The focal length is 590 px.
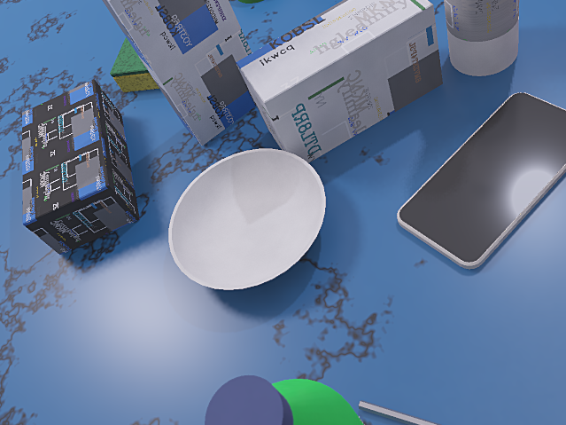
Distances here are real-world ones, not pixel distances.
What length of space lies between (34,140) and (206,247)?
217 mm

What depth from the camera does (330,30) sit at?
0.484 meters

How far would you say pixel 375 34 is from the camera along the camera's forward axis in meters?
0.466

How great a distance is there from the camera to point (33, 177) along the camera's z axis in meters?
0.549

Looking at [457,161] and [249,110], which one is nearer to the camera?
[457,161]

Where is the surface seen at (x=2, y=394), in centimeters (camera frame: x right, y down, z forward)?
(-23.4, 15.1, 49.4)

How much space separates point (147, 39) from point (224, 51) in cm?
7.6

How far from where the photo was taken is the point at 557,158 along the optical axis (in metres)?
0.448

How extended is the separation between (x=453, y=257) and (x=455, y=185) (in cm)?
6.4

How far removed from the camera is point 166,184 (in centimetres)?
57.1

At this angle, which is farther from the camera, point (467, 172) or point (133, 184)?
point (133, 184)

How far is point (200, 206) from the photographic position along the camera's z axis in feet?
1.715

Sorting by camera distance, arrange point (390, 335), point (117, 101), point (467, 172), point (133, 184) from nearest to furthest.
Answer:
point (390, 335) < point (467, 172) < point (133, 184) < point (117, 101)

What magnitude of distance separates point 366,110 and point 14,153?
0.409 meters

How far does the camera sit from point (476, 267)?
42.7 cm

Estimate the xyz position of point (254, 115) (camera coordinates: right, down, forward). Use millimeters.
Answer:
(-28, -96, 587)

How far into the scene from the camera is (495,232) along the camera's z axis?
430mm
